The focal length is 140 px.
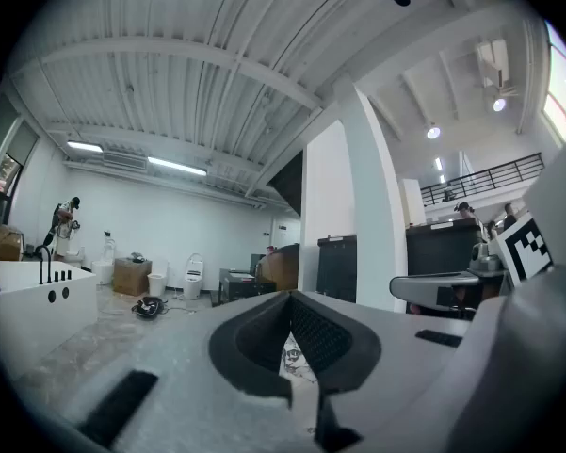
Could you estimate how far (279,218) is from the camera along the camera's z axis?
4788 millimetres

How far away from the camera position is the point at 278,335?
0.290 feet

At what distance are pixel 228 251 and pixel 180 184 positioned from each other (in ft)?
7.072

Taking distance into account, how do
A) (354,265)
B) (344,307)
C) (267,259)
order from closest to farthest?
1. (344,307)
2. (354,265)
3. (267,259)

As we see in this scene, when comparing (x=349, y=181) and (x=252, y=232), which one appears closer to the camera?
(x=349, y=181)

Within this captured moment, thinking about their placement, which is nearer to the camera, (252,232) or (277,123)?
(277,123)

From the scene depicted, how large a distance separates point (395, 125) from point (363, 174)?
405.4 centimetres

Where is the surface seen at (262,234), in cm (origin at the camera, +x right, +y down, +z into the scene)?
(-64.2, 26.4, 437.0)

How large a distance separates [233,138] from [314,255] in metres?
2.259

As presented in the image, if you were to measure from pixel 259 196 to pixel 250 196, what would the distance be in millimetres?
267

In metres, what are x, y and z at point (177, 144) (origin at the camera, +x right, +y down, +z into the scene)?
(-1.903, -1.448, 2.001)

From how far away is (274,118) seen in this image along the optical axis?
171.5 cm

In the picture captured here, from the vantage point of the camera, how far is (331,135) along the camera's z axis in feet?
7.429

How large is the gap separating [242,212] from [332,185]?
2.929 meters

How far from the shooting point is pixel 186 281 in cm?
273.9

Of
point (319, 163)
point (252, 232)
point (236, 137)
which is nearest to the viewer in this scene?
point (319, 163)

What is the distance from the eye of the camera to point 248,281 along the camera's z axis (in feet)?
4.569

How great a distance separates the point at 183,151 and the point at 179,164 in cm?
26.3

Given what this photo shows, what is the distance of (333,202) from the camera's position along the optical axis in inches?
74.40

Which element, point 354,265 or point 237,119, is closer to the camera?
point 354,265

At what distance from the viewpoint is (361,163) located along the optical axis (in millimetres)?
781

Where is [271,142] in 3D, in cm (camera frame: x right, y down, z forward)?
(-20.1, -143.1, 220.6)

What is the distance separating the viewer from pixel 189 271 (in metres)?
3.098
